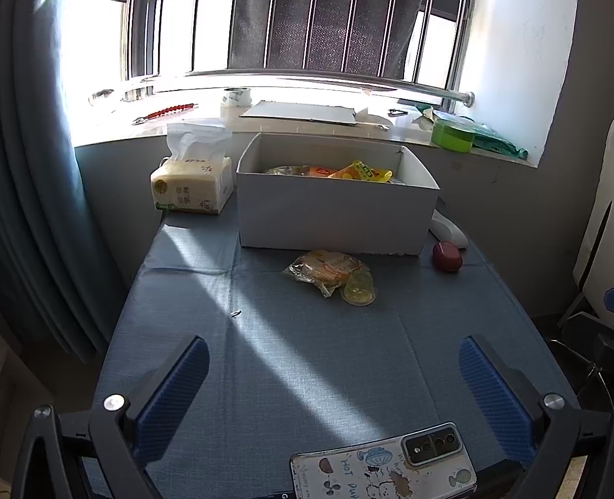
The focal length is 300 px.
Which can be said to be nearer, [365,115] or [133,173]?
[133,173]

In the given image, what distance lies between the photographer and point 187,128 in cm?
49.7

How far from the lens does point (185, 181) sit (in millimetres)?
489

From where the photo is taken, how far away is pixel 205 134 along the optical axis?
50.3 centimetres

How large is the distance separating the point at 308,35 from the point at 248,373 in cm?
96.0

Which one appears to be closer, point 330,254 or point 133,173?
point 330,254

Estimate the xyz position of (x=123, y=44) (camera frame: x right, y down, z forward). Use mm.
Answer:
(-647, -689, 716)

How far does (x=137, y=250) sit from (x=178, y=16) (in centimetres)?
76.5

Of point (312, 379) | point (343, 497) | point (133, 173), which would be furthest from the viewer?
point (133, 173)

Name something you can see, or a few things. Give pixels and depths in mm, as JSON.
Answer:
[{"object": "tissue pack", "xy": [192, 189], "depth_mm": 497}, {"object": "small jelly cup", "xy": [359, 288], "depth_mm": 387}, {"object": "wrapped pastry", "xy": [324, 267], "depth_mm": 392}, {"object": "phone", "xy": [384, 476], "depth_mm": 199}, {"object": "table", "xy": [322, 367], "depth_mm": 304}, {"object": "white box", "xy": [337, 214], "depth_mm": 418}]

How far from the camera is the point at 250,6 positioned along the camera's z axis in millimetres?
724

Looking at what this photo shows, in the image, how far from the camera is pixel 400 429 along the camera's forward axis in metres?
0.247

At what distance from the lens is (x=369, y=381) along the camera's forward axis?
29.2cm

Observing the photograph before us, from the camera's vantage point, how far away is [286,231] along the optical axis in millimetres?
438

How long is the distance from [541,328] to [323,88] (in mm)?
1321

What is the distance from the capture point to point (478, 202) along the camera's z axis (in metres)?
0.686

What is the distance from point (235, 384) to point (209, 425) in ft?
0.174

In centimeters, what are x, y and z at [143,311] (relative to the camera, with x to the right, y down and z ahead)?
(-20.8, 7.7, 34.0)
